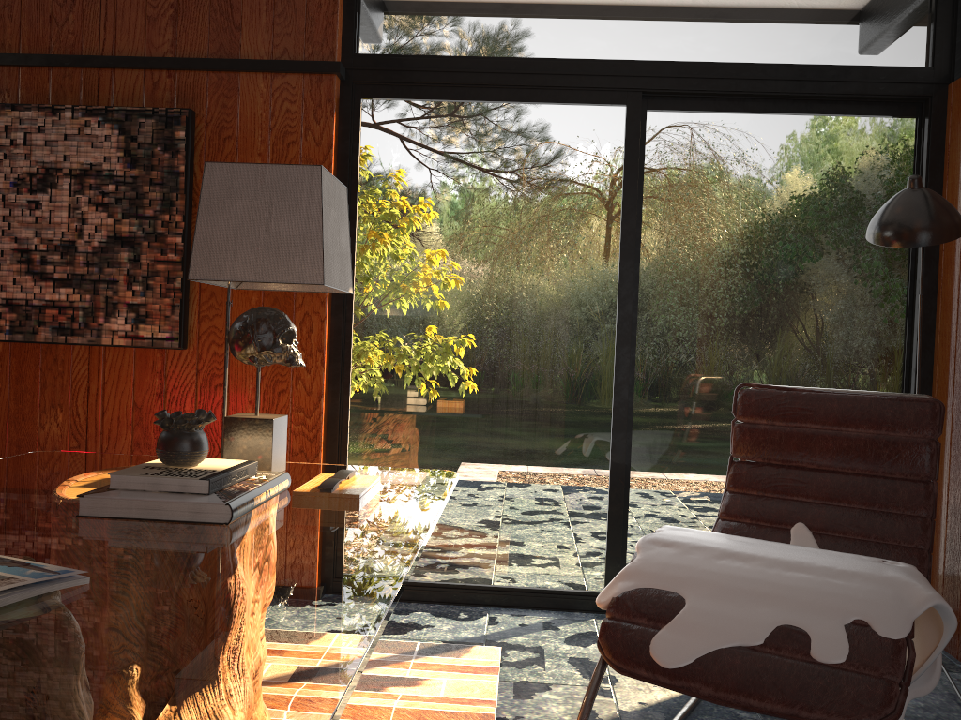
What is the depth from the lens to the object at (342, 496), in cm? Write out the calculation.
Edges: (293, 490), (377, 493)
Actual span across the view ≈ 17.7 cm
Apparent span = sqrt((377 - 293)^2 + (493 - 490)^2) = 84 px
Focal length ≈ 830 px
Distance = focal length * actual span / apparent span = 830 * 17.7 / 84 = 174.9 cm
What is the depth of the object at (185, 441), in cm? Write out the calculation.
Edges: (155, 420), (215, 420)
Actual span across the view ≈ 12.1 cm
Apparent span = 215 - 155 = 60 px
Distance = focal length * actual span / apparent span = 830 * 12.1 / 60 = 167.4 cm
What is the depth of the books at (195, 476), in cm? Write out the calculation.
Edges: (110, 473), (256, 473)
Actual span across the view ≈ 29.1 cm
Apparent span = 256 - 110 = 146 px
Distance = focal length * actual span / apparent span = 830 * 29.1 / 146 = 165.4 cm
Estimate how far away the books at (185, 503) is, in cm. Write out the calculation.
Edges: (79, 511), (287, 489)
Actual span across the view ≈ 41.8 cm
Apparent span = sqrt((287 - 79)^2 + (511 - 489)^2) = 209 px
Distance = focal length * actual span / apparent span = 830 * 41.8 / 209 = 166.0 cm
